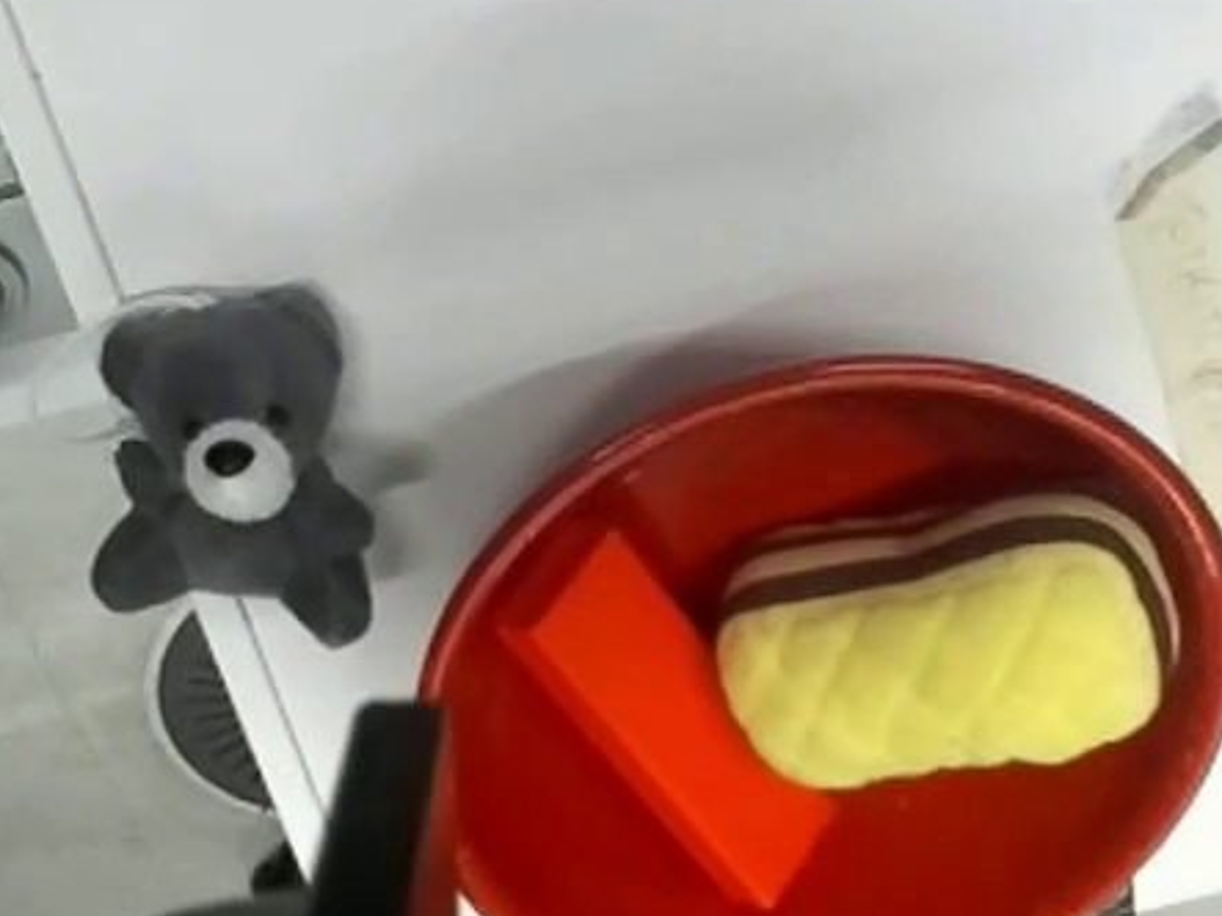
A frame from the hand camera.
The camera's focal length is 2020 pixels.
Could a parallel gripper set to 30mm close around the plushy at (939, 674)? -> nope
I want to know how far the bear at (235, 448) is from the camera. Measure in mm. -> 356
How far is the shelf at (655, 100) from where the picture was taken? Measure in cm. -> 37.1
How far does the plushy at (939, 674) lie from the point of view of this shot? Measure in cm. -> 37.9
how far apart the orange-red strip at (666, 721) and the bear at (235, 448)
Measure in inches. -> 4.2
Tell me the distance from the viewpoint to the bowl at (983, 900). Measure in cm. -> 42.1
